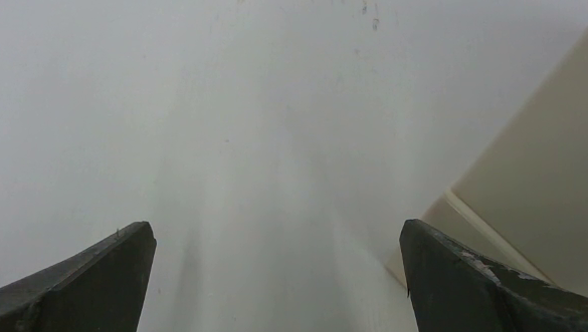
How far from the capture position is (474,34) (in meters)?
0.281

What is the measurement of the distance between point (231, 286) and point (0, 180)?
0.421ft

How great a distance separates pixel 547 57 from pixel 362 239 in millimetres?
176

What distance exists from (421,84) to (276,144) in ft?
0.313

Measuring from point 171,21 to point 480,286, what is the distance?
242 millimetres

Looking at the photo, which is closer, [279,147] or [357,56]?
[279,147]

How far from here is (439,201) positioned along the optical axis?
159 mm

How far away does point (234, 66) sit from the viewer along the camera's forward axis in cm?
25.5

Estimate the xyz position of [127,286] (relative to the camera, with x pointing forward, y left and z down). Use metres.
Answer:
(0.119, 0.047, 0.034)

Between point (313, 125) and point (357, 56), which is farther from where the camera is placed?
point (357, 56)

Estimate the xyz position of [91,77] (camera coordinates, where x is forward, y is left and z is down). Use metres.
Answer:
(0.245, 0.115, -0.050)

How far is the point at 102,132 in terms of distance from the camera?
0.228 meters

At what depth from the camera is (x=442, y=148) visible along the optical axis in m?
0.237

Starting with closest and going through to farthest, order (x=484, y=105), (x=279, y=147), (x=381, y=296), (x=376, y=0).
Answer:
(x=381, y=296), (x=279, y=147), (x=484, y=105), (x=376, y=0)

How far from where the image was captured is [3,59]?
0.812ft

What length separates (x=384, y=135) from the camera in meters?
0.238

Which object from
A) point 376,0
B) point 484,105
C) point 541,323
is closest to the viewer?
point 541,323

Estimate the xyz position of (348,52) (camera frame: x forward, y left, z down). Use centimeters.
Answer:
(26.6, -3.3, -6.9)

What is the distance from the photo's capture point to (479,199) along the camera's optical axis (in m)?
0.142

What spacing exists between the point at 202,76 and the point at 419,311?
0.177m

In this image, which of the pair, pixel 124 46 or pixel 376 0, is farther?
pixel 376 0

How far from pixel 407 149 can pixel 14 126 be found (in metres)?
0.210

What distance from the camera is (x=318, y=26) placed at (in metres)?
0.276
